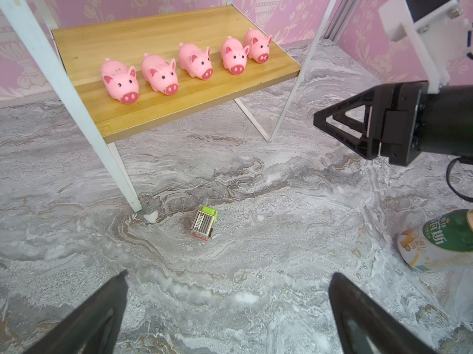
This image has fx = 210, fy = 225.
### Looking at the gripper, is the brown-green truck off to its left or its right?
left

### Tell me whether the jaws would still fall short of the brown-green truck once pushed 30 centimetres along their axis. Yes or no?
No.

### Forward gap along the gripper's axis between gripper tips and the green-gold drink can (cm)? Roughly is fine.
14

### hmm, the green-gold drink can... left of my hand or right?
right

